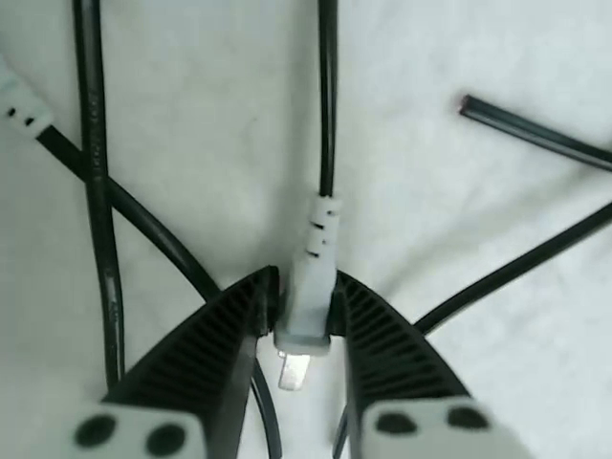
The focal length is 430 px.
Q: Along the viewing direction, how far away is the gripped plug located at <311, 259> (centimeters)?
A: 11.2
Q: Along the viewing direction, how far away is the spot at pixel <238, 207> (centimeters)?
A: 11.3
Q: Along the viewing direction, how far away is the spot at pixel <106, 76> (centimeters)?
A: 10.0
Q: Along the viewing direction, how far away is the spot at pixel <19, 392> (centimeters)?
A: 13.9
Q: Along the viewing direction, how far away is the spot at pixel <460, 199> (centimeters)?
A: 11.2
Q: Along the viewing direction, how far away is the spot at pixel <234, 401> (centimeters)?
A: 9.1
